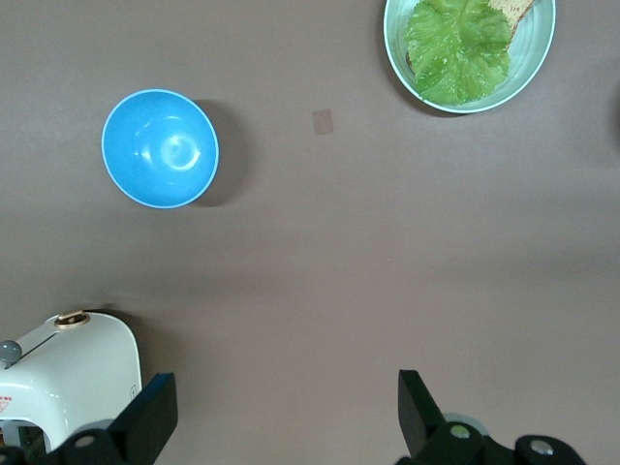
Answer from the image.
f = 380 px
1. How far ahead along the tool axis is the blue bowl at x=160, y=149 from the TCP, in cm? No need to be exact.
32cm
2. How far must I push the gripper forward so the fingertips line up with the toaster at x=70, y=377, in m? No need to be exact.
0.23m
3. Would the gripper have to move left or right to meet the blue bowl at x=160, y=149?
left
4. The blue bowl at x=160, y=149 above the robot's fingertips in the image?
yes
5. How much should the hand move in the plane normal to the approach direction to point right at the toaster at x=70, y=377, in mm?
left by 251mm, down by 109mm
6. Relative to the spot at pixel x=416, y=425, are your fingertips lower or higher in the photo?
higher
